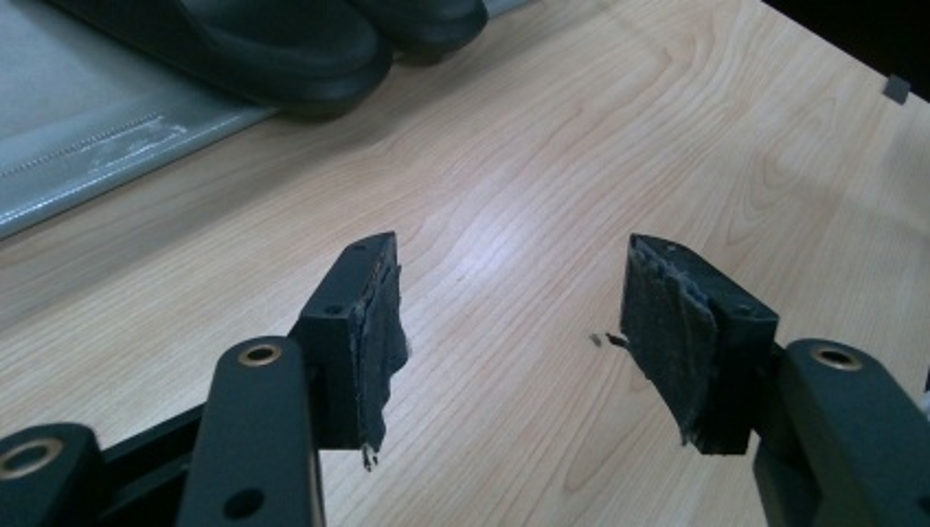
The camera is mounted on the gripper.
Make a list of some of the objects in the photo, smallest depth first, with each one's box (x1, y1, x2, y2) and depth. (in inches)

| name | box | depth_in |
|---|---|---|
| grey mat | [0, 0, 274, 239] | 9.0 |
| black shoe | [48, 0, 393, 114] | 9.3 |

